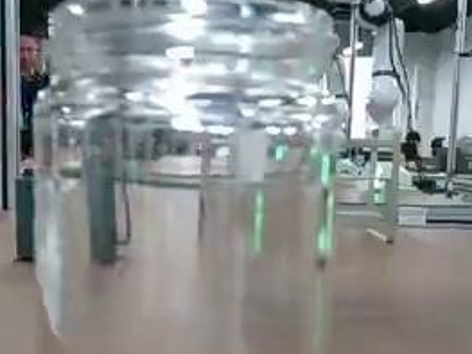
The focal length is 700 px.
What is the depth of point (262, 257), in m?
0.114
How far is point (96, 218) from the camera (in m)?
0.115
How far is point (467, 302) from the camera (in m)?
0.664
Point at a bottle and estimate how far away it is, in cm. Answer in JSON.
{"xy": [187, 126], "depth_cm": 10.9}
